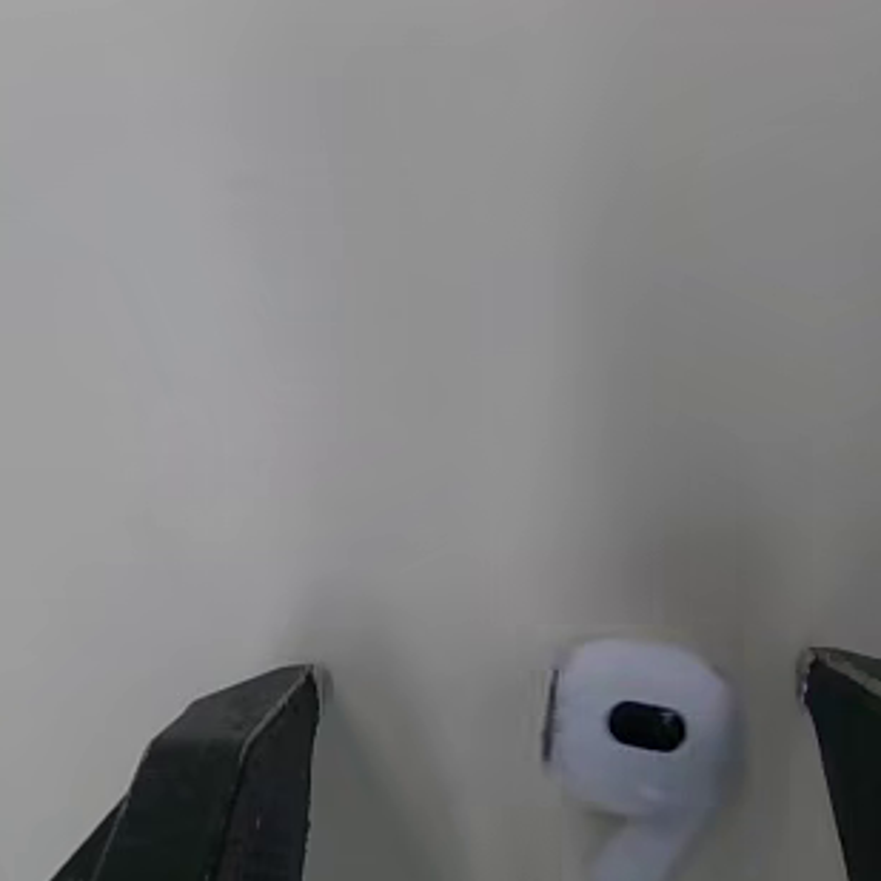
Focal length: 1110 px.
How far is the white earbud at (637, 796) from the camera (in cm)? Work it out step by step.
Real span ~ 1.4 cm
Edge pixels: (574, 796), (725, 796)
Apparent span = 725 - 574 = 151 px
Distance from the camera = focal length * real span / apparent span = 1110 * 1.4 / 151 = 10.3 cm
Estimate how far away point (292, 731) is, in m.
0.090
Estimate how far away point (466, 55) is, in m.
0.091
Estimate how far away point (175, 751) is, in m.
0.077
